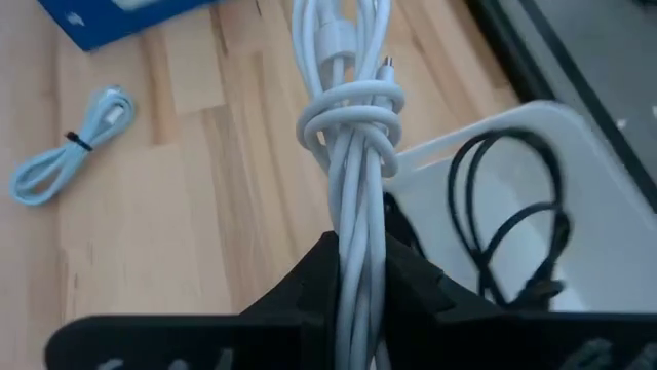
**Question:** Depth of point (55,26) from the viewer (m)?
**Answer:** 0.303 metres

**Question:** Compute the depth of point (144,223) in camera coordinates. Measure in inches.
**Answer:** 9.6 inches

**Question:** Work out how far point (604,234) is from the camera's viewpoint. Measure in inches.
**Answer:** 8.4 inches

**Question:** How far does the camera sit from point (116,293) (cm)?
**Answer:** 22.6 centimetres

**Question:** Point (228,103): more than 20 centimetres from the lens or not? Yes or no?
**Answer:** yes

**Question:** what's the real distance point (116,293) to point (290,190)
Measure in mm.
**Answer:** 138 millimetres

